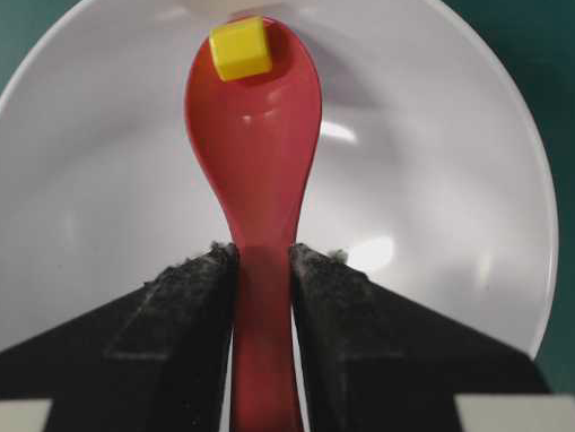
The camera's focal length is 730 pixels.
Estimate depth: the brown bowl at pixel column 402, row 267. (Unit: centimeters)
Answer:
not visible
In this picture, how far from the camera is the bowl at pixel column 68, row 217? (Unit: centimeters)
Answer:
22.2 centimeters
